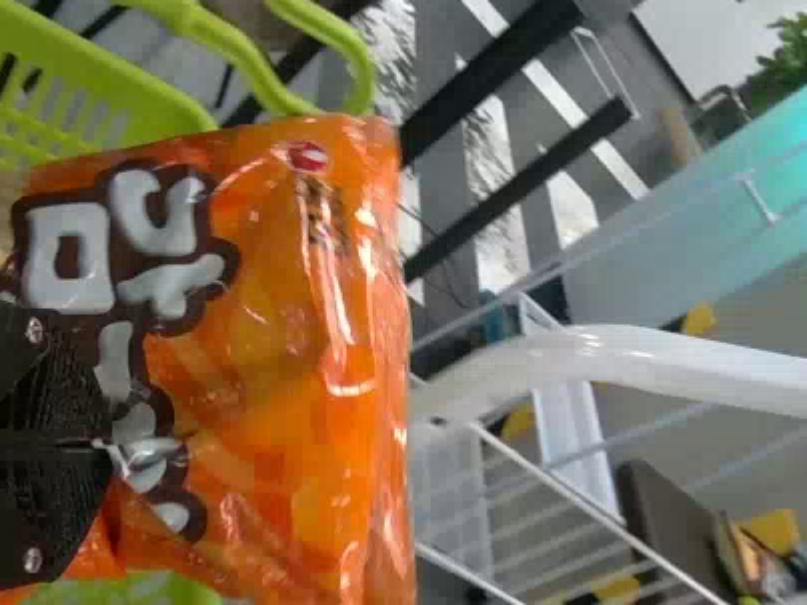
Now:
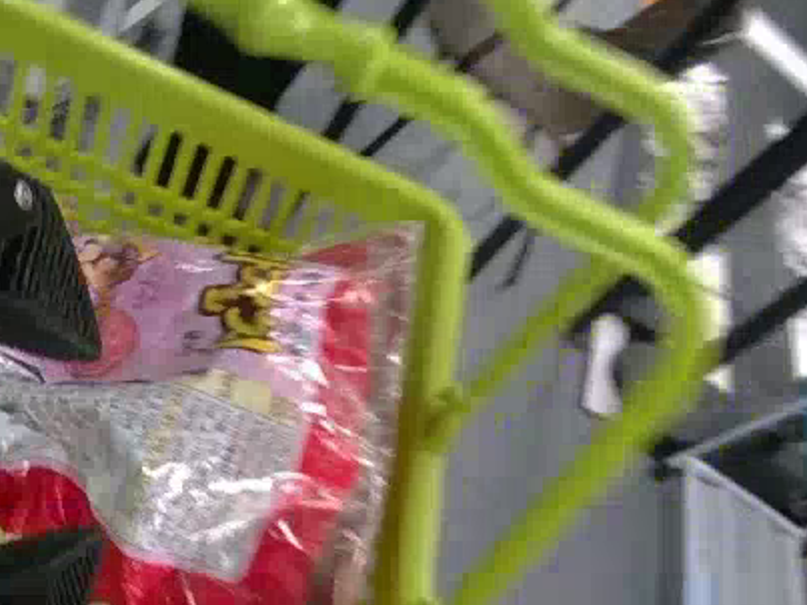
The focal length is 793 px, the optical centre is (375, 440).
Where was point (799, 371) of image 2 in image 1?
[480, 286]
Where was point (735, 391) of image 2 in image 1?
[427, 302]
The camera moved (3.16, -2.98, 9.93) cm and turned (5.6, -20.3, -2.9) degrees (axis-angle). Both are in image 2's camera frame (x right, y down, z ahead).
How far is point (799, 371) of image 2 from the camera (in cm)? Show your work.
In image 1: (480, 286)
Lens distortion: small
Corrected for the turn = (480, 286) rotated by (-5.6, 20.3, 2.9) degrees = (797, 366)
Disparity in y = 366 − 371 = -5 px, too small to triangulate
Depth by eye ≈ 260.3 cm
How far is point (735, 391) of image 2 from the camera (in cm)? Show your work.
In image 1: (427, 302)
Lens distortion: small
Corrected for the turn = (427, 302) rotated by (-5.6, 20.3, 2.9) degrees = (732, 383)
Disparity in y = 383 − 391 = -8 px, too small to triangulate
Depth by eye ≈ 229.6 cm
